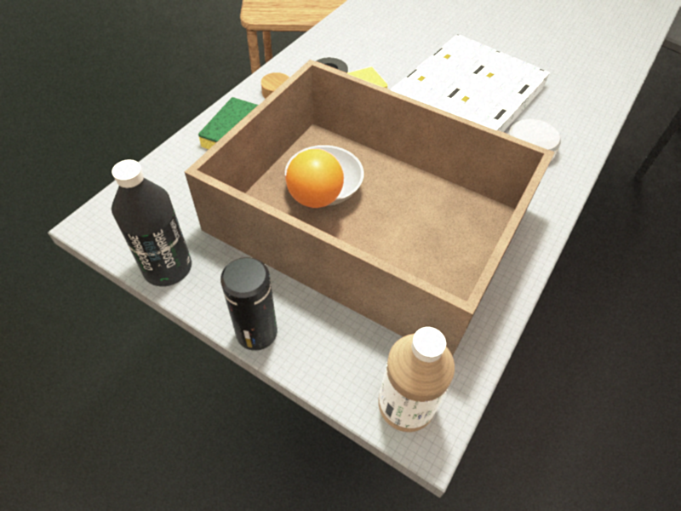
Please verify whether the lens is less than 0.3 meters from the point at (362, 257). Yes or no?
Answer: no
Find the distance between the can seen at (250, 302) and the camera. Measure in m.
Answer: The can seen at (250, 302) has a depth from the camera of 0.552 meters.
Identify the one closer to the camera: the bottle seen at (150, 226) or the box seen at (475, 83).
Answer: For the bottle seen at (150, 226) versus the box seen at (475, 83), closer to the camera is the bottle.
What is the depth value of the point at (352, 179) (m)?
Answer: The camera sees the point at (352, 179) at a depth of 0.803 meters.
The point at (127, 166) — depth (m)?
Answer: The z-distance from the camera to the point at (127, 166) is 0.573 meters.
